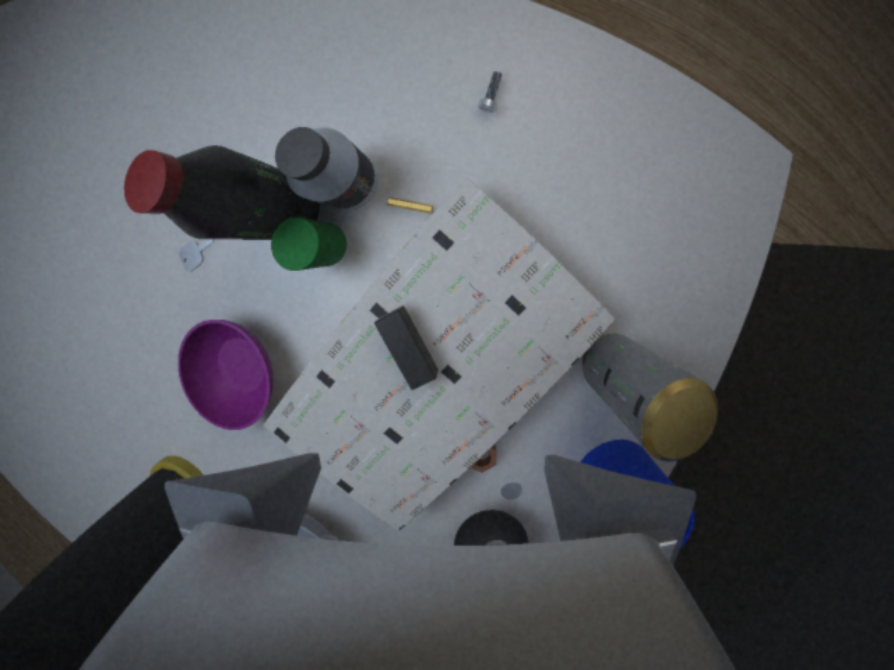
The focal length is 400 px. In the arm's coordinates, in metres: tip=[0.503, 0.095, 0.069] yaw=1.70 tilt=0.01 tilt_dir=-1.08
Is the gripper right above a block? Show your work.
Block: pixel (407, 348)
Where the gripper would land: (447, 350)
Gap right in the image ~ -0.025 m
Gap up in the image ~ 0.007 m
Image right, in the arm's axes = (cos(yaw), sin(yaw)) = (cos(1.70), sin(1.70)) = (-0.129, 0.992)
Image up, in the arm's axes = (-sin(yaw), cos(yaw)) = (-0.992, -0.129)
Move = gap right * image right + gap up * image up = -0.025 * (-0.129, 0.992) + 0.007 * (-0.992, -0.129) = (-0.004, -0.026) m
Goal = tip + move = (0.503, 0.095) + (-0.004, -0.026) = (0.499, 0.069) m
Distance to move = sqrt((-0.004)**2 + (-0.026)**2) = 0.026 m
Lined up (within 0.02 m)? 0.026 >= 0.02, so no
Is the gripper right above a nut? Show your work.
Nut: pixel (486, 461)
Where the gripper would land: (447, 350)
Gap right in the image ~ 0.031 m
Gap up in the image ~ -0.114 m
Image right, in the arm's axes = (cos(yaw), sin(yaw)) = (cos(1.70), sin(1.70)) = (-0.129, 0.992)
Image up, in the arm's axes = (-sin(yaw), cos(yaw)) = (-0.992, -0.129)
Move = gap right * image right + gap up * image up = 0.031 * (-0.129, 0.992) + (-0.114) * (-0.992, -0.129) = (0.109, 0.045) m
Goal = tip + move = (0.503, 0.095) + (0.109, 0.045) = (0.612, 0.140) m
Distance to move = sqrt(0.109**2 + 0.045**2) = 0.118 m
Lined up (within 0.02 m)? 0.118 >= 0.02, so no
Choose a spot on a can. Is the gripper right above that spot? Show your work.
Can: pixel (651, 397)
Where the gripper would land: (447, 350)
Gap right in the image ~ 0.116 m
Gap up in the image ~ -0.010 m
Image right, in the arm's axes = (cos(yaw), sin(yaw)) = (cos(1.70), sin(1.70)) = (-0.129, 0.992)
Image up, in the arm's axes = (-sin(yaw), cos(yaw)) = (-0.992, -0.129)
Move = gap right * image right + gap up * image up = 0.116 * (-0.129, 0.992) + (-0.010) * (-0.992, -0.129) = (-0.005, 0.116) m
Goal = tip + move = (0.503, 0.095) + (-0.005, 0.116) = (0.498, 0.211) m
Distance to move = sqrt((-0.005)**2 + 0.116**2) = 0.116 m
Lined up (within 0.02 m)? 0.116 >= 0.02, so no
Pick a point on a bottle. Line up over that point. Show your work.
Bottle: pixel (326, 168)
Where the gripper would land: (447, 350)
Gap right in the image ~ -0.069 m
Gap up in the image ~ 0.120 m
Image right, in the arm's axes = (cos(yaw), sin(yaw)) = (cos(1.70), sin(1.70)) = (-0.129, 0.992)
Image up, in the arm's axes = (-sin(yaw), cos(yaw)) = (-0.992, -0.129)
Move = gap right * image right + gap up * image up = -0.069 * (-0.129, 0.992) + 0.120 * (-0.992, -0.129) = (-0.110, -0.084) m
Goal = tip + move = (0.503, 0.095) + (-0.110, -0.084) = (0.393, 0.011) m
Distance to move = sqrt((-0.110)**2 + (-0.084)**2) = 0.138 m
Already lined up (within 0.02 m)? 0.138 >= 0.02, so no
